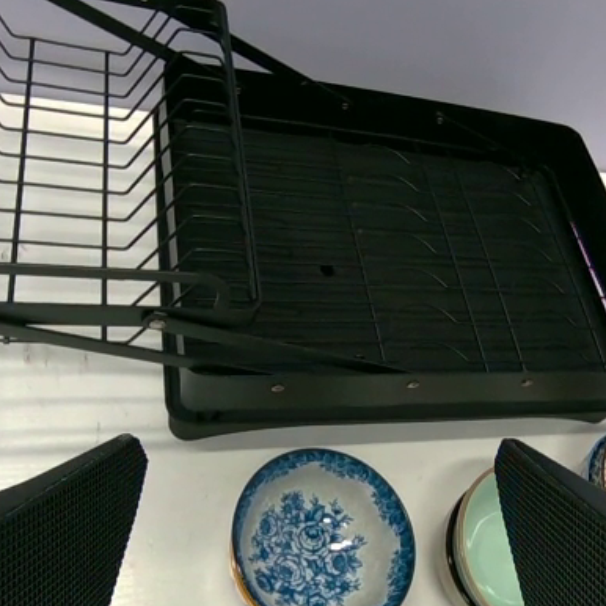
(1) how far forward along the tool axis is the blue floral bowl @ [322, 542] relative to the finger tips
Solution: ~9.9 cm.
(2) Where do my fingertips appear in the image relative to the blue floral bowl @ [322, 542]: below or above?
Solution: Above.
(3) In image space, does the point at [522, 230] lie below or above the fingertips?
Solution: Above.
